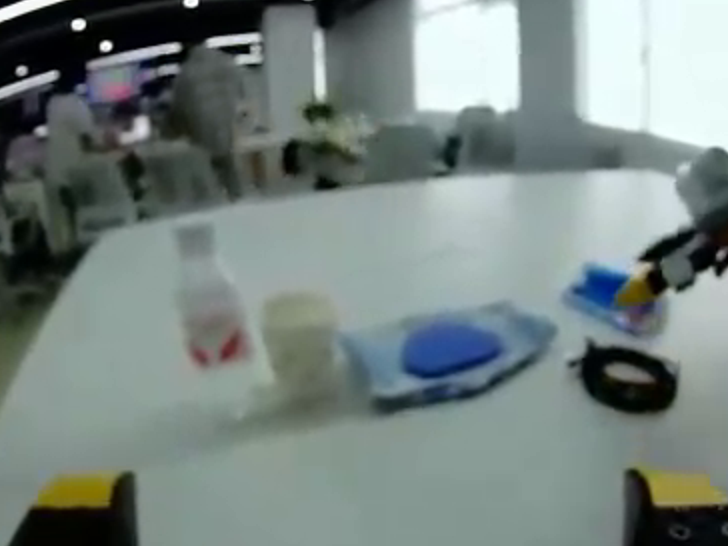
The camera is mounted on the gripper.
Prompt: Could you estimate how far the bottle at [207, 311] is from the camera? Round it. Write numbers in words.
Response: Thirty-one centimetres

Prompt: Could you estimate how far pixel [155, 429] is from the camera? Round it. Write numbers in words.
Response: Thirty-three centimetres

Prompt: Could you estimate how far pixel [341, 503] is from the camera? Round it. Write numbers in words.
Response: Twenty-six centimetres

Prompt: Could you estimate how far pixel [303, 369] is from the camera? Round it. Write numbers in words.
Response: Thirty-five centimetres

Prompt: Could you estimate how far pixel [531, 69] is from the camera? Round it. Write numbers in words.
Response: Two hundred ninety-five centimetres

